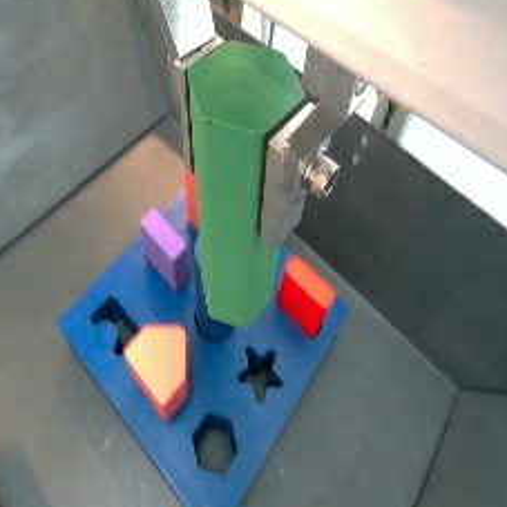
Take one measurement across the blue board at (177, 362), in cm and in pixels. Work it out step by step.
Physical size: about 23.9 cm
Edges: (75, 304), (284, 423)
Size in the image = sqrt((284 - 75)^2 + (423 - 304)^2) = 241 px
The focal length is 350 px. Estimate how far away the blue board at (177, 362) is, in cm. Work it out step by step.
Distance from the camera = focal length * physical size / size in the image = 350 * 23.9 / 241 = 34.7 cm
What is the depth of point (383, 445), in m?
0.382
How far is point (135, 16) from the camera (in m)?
0.544
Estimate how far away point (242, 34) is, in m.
0.439
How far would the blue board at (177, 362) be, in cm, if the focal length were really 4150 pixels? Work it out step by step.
Distance from the camera = focal length * physical size / size in the image = 4150 * 23.9 / 241 = 411.6 cm
